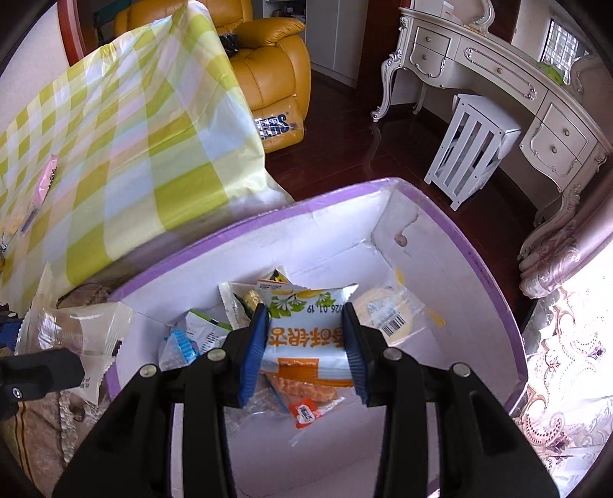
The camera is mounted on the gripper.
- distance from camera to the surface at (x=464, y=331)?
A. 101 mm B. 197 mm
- B
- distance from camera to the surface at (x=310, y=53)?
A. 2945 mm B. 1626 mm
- B
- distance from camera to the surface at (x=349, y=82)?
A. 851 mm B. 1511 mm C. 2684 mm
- B
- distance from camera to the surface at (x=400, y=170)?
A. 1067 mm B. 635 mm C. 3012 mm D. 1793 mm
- A
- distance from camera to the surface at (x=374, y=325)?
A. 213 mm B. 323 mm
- A
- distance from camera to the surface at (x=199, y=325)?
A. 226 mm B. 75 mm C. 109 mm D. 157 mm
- A
